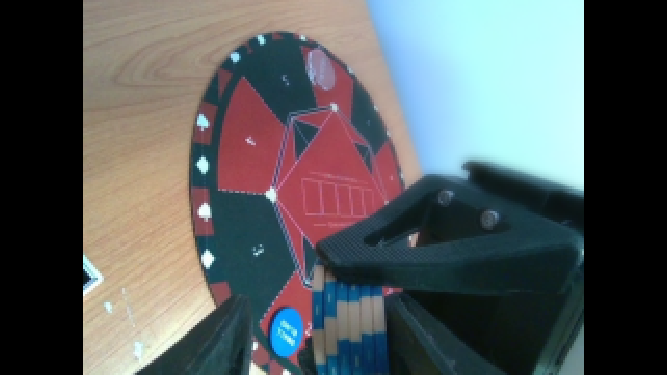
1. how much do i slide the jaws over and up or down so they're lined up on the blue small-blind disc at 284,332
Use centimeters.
Left by 3.3 centimeters / down by 19.7 centimeters.
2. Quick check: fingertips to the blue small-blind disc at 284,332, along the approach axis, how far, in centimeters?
17.4 centimeters.
